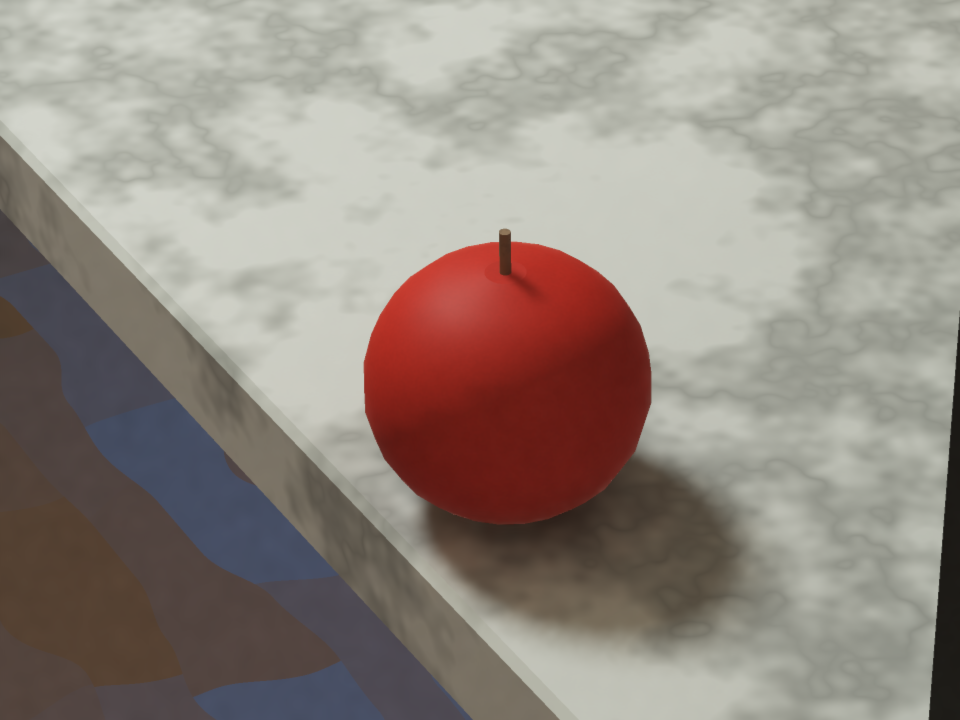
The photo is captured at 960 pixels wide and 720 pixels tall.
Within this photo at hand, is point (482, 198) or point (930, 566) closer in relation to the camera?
point (930, 566)

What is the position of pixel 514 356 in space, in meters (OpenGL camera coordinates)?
(0.007, 0.001, -0.706)

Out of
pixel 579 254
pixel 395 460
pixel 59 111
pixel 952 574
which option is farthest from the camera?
pixel 59 111

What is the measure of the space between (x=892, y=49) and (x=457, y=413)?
24.6cm

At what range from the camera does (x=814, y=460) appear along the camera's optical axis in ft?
2.488

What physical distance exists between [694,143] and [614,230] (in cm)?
4.5

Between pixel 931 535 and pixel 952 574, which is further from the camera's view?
pixel 931 535

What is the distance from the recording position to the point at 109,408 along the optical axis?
2048 millimetres

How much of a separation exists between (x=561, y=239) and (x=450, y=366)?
0.131 metres

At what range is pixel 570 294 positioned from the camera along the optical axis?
716mm

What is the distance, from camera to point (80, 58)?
0.908 meters

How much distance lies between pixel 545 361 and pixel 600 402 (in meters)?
0.015

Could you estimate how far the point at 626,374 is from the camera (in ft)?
2.353

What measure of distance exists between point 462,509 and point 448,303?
0.045 m

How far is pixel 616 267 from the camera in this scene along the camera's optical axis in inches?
32.37

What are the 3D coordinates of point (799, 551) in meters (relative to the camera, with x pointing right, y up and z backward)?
(0.068, -0.041, -0.732)

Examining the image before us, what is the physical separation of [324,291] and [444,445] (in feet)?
0.377

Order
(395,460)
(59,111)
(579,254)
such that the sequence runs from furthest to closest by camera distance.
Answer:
(59,111) → (579,254) → (395,460)

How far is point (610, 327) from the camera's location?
0.717m

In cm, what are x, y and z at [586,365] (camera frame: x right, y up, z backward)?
(2.2, -0.1, -70.9)

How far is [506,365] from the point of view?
705mm

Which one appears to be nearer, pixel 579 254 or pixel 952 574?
pixel 952 574

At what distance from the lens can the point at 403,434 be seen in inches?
28.21
